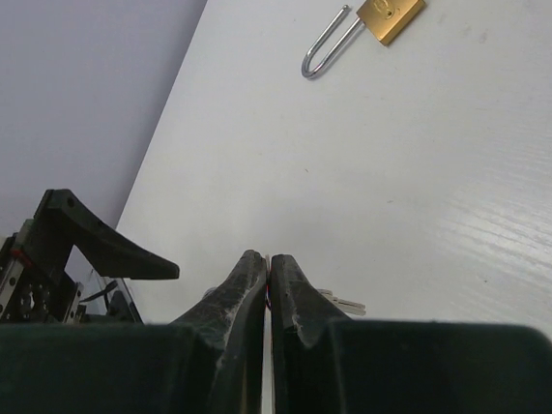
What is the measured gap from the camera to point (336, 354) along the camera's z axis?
0.031 metres

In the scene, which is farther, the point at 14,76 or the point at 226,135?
the point at 14,76

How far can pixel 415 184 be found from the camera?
0.279m

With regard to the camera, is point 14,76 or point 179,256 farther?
point 14,76

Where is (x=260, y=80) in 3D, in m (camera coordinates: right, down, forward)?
(-0.020, -0.166, 0.500)

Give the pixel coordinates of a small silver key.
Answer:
(344,303)

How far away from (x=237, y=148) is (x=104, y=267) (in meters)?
0.230

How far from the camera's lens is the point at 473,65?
27.1 centimetres

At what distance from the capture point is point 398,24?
0.326 metres

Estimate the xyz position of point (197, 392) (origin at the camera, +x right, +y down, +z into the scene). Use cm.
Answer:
(-0.7, 1.7, 3.4)

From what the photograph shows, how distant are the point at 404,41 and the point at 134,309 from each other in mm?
529

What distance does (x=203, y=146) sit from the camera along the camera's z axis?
57.8 cm

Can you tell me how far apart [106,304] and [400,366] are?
73.1 cm

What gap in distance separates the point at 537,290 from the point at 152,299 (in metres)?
0.497

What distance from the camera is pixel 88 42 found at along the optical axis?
0.699 meters

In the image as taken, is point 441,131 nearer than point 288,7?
Yes

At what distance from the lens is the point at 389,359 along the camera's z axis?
3.1cm

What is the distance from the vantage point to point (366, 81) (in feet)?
1.144
